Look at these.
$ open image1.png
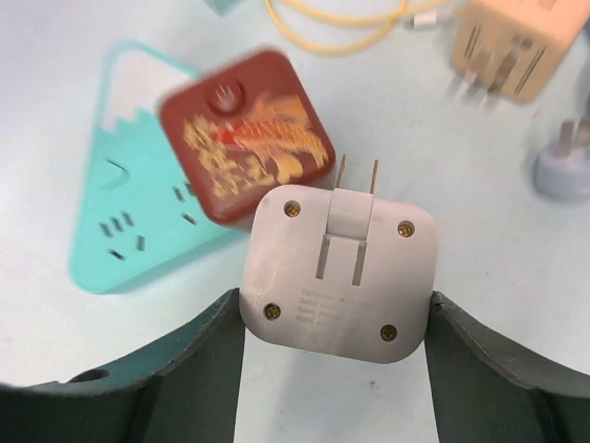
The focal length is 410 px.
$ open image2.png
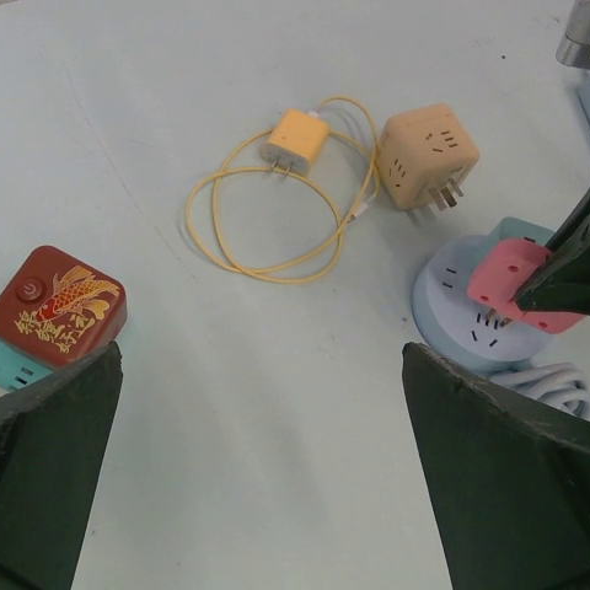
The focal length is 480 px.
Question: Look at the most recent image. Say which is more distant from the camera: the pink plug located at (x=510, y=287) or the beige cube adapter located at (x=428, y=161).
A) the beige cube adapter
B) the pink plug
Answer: A

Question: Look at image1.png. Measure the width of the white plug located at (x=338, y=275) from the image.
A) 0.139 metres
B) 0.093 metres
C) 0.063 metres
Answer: C

